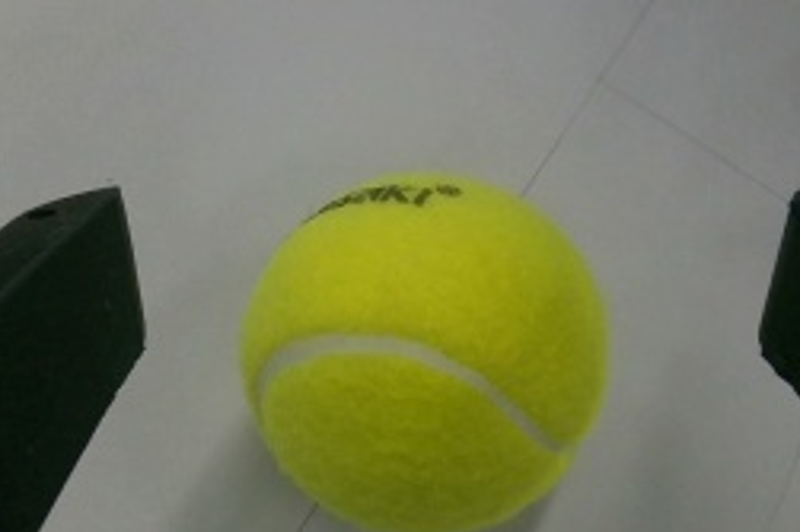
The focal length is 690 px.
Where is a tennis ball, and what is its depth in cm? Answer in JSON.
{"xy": [425, 323], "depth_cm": 10.1}
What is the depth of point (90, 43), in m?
0.181
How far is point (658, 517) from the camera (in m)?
0.162
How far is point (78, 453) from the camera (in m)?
0.077
